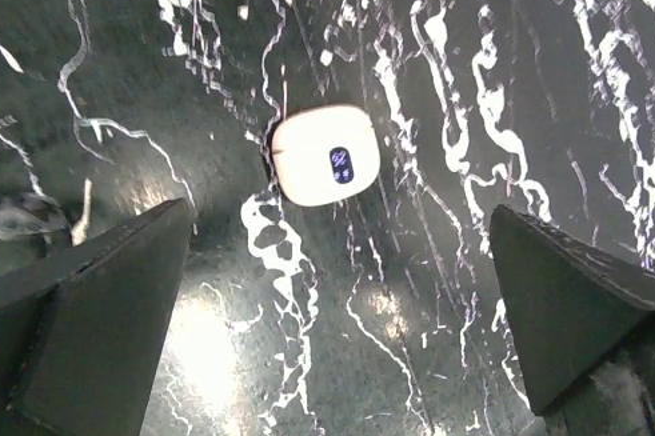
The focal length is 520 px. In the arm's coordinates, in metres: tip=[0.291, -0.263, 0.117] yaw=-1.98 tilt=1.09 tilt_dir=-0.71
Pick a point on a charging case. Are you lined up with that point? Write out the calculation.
Charging case: pixel (326, 160)
Going straight down, the gripper lands at: (223, 212)
Error right in the picture: about 0.041 m
Error up in the picture: about 0.026 m
Picture right, in the arm's axes = (cos(yaw), sin(yaw)) = (cos(-1.98), sin(-1.98)) = (-0.398, -0.917)
Picture up, in the arm's axes = (-sin(yaw), cos(yaw)) = (0.917, -0.398)
Move = error right * picture right + error up * picture up = 0.041 * (-0.398, -0.917) + 0.026 * (0.917, -0.398) = (0.008, -0.048) m
New position = tip + move = (0.291, -0.263) + (0.008, -0.048) = (0.299, -0.311) m
Distance to move = sqrt(0.008^2 + (-0.048)^2) = 0.049 m
Lined up (within 0.02 m)? 0.049 >= 0.02, so no
